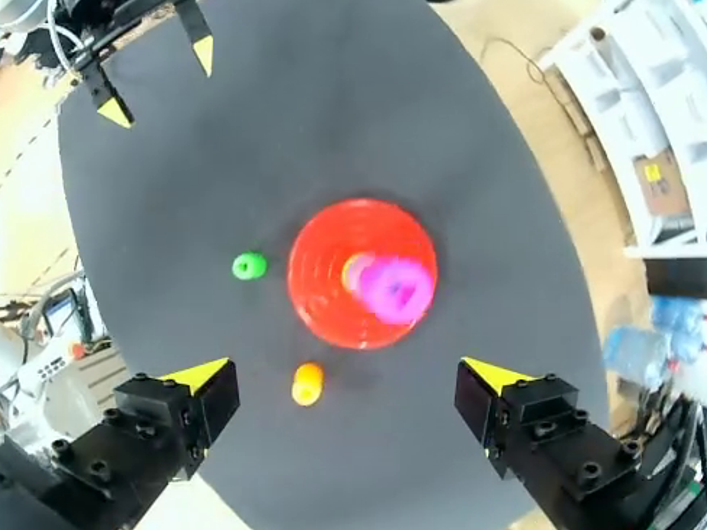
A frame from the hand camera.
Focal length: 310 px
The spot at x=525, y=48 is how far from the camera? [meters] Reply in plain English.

The depth of the spot at x=525, y=48 is 1.096 meters.

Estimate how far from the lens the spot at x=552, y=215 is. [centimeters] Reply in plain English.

Looking through the camera, the spot at x=552, y=215 is about 36.6 centimeters away.

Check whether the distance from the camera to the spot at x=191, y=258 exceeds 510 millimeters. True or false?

False.

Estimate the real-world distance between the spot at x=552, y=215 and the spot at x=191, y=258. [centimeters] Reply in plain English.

The distance separating the spot at x=552, y=215 and the spot at x=191, y=258 is roughly 49.0 centimeters.

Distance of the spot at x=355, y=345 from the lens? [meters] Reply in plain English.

The distance between the lens and the spot at x=355, y=345 is 0.333 meters.

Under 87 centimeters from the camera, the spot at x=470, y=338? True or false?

True.

